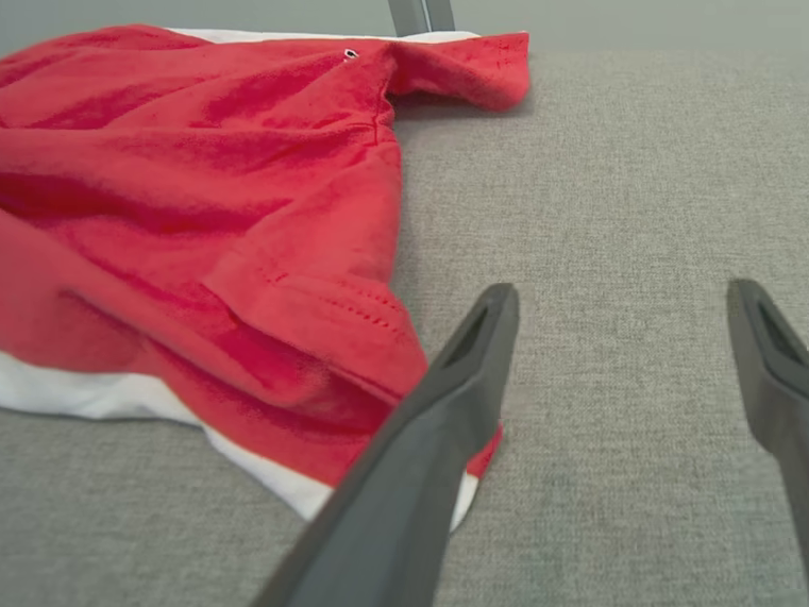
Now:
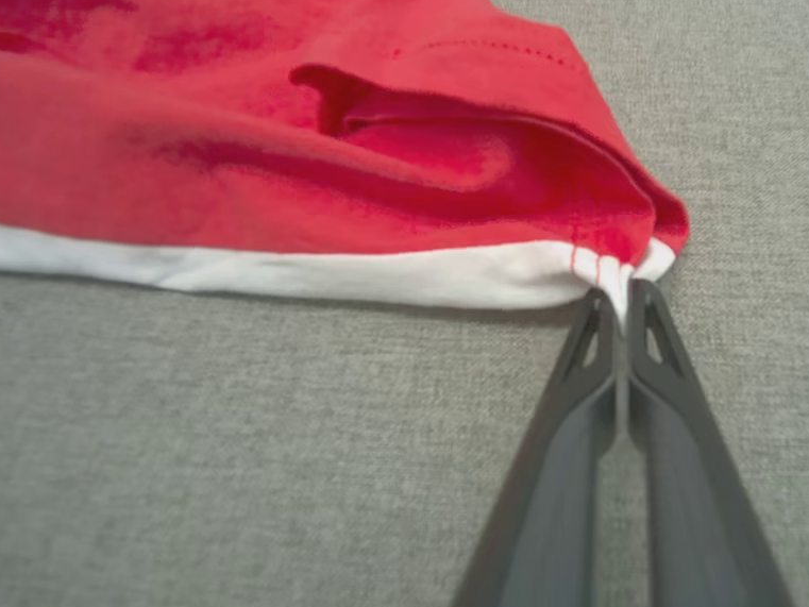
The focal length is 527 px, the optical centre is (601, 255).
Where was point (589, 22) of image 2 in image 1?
[510, 213]
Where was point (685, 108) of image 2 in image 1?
[584, 296]
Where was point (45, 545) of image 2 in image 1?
out of view
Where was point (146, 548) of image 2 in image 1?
out of view
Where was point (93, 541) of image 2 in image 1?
out of view
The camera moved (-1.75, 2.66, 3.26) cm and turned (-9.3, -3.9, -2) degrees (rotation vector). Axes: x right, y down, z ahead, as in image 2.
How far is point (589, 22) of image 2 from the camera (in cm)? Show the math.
In image 1: (510, 213)
Lens distortion: small
Corrected for the turn = (510, 213) rotated by (9.3, 3.9, 2) degrees = (548, 123)
Shift in y = 123 - 22 = 101 px
Pixels from centre = 123 - 255 = -132 px
Depth = (focal length · move down - pixels from centre · move ahead) / shift = (527 · 2.66 - (-132) · 3.26) / 101 = (1401.82 - (-430.32)) / 101 = 1832.14 / 101 = 18.1 cm
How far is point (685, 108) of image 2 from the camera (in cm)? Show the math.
In image 1: (584, 296)
Lens distortion: small
Corrected for the turn = (584, 296) rotated by (9.3, 3.9, 2) degrees = (620, 210)
Shift in y = 210 - 108 = 102 px
Pixels from centre = 210 - 255 = -45 px
Depth = (focal length · move down - pixels from centre · move ahead) / shift = (527 · 2.66 - (-45) · 3.26) / 102 = (1401.82 - (-146.7)) / 102 = 1548.52 / 102 = 15.2 cm
